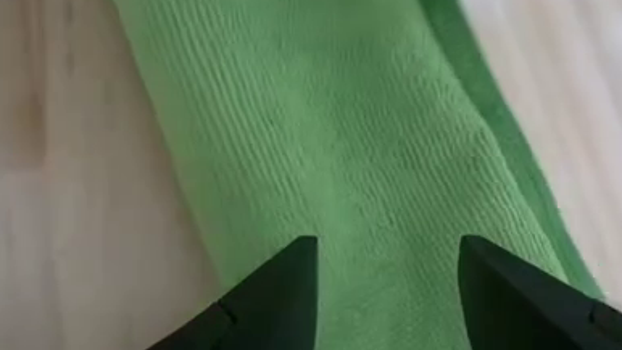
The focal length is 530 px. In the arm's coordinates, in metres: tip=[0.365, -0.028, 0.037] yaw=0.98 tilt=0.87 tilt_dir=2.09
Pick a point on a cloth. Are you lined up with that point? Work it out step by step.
Cloth: at (384, 299)
Going straight down, the gripper lands at: (334, 279)
Offset right in the image ≈ 0.014 m
Offset up in the image ≈ -0.004 m
Image right, in the arm's axes = (cos(yaw), sin(yaw)) = (cos(0.98), sin(0.98)) = (0.557, 0.830)
Image up, in the arm's axes = (-sin(yaw), cos(yaw)) = (-0.830, 0.557)
Move = offset right · image right + offset up · image up = 0.014 · (0.557, 0.830) + (-0.004) · (-0.830, 0.557) = (0.011, 0.009) m
New position = tip + move = (0.365, -0.028) + (0.011, 0.009) = (0.376, -0.019) m
Distance to move = √(0.011² + 0.009²) = 0.014 m
Lined up (within 0.02 m)? 0.014 < 0.02, so yes
